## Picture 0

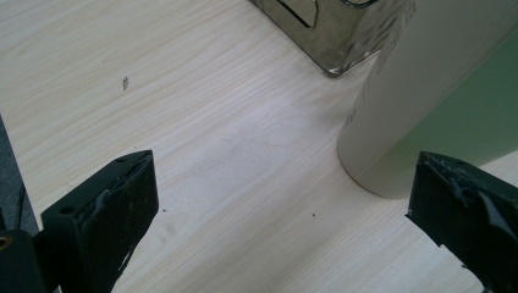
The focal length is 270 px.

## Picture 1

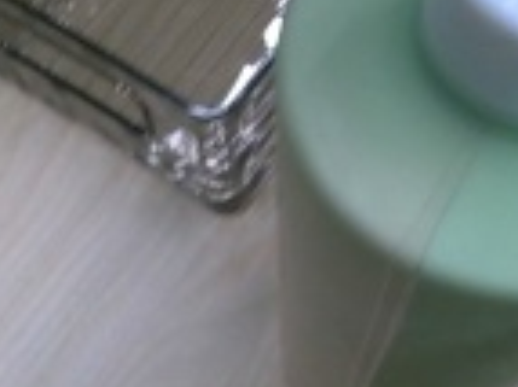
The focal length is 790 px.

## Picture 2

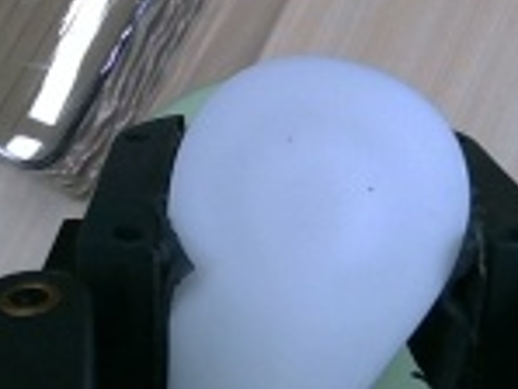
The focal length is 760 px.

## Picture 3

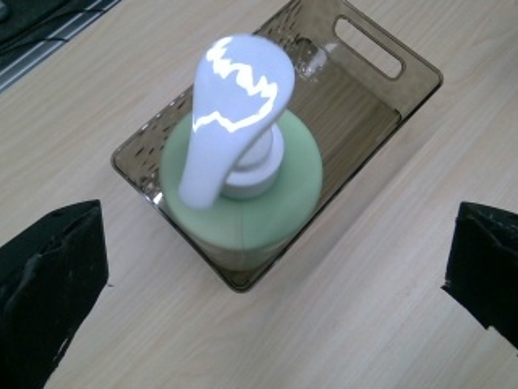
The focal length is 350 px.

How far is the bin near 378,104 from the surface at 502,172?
~14.8cm
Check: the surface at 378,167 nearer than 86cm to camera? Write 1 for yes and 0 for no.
1
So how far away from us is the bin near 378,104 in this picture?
~39.1cm
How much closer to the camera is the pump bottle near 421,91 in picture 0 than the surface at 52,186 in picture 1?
21.6cm
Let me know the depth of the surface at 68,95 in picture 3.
~37.7cm
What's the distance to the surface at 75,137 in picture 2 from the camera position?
~26.1cm
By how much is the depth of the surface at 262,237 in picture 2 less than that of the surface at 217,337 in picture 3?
23.4cm
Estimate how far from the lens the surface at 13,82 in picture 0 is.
~26.1cm
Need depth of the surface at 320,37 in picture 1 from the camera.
~12.8cm
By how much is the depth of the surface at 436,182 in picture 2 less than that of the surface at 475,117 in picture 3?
30.5cm
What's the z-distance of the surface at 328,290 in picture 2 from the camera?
~8.5cm
